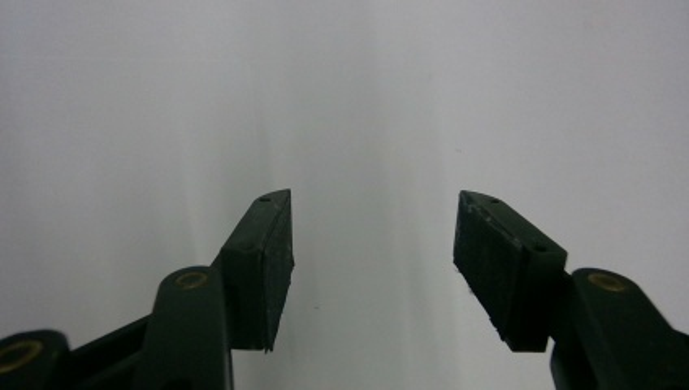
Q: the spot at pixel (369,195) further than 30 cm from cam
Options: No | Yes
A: No
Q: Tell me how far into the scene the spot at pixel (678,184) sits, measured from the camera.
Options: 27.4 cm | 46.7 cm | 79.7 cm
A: 27.4 cm
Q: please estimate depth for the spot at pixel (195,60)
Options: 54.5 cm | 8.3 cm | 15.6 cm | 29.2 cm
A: 15.6 cm
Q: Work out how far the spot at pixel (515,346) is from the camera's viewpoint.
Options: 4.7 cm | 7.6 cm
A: 7.6 cm
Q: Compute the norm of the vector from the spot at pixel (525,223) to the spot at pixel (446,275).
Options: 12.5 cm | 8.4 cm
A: 12.5 cm
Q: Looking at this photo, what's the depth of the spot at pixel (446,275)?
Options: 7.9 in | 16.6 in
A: 7.9 in
